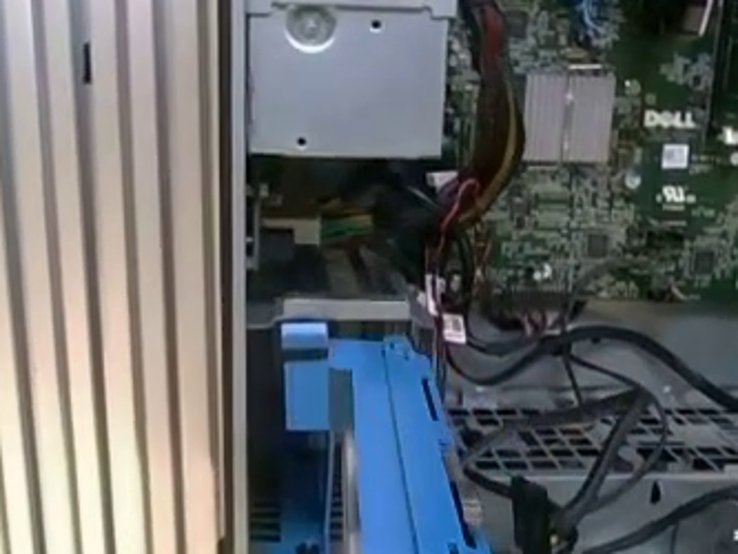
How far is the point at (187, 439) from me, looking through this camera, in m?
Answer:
0.501 m
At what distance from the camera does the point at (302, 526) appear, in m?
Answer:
0.379 m
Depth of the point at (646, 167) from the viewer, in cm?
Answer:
45.8 cm
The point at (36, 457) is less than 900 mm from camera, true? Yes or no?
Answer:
Yes
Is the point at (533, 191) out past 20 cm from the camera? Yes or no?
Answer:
Yes
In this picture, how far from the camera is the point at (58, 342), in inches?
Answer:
18.8 in
